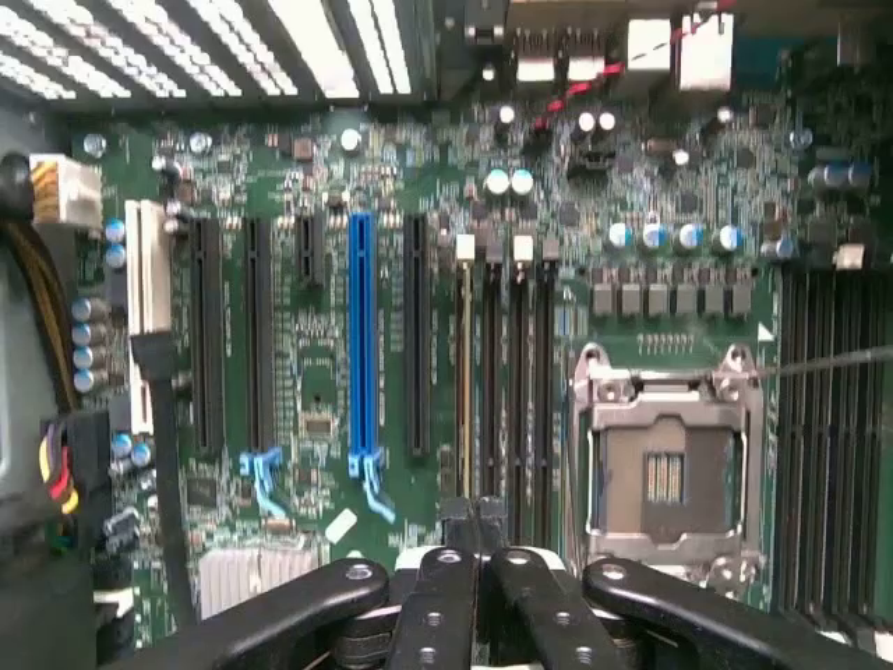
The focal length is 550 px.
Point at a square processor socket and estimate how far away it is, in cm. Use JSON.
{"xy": [669, 468], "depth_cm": 21.1}
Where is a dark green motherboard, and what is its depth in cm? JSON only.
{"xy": [323, 351], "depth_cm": 21.5}
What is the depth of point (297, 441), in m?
0.217
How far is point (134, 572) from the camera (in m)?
0.221
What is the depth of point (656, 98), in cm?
19.8
